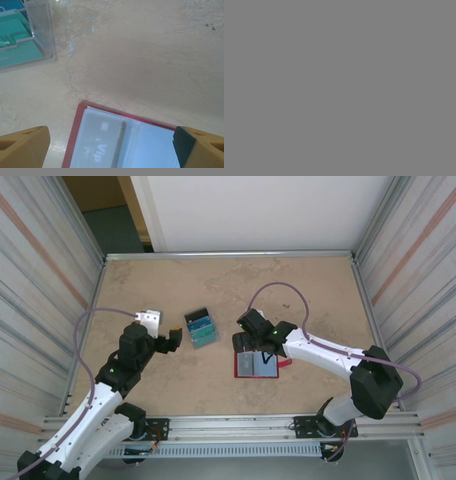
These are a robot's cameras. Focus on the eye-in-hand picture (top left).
Aiming the tool tip at the card holder at (105, 137) without moving forward requires 0.9 centimeters to the left and 7.1 centimeters down.
From where the picture was taken, the card holder at (105, 137) is about 18.0 centimeters away.
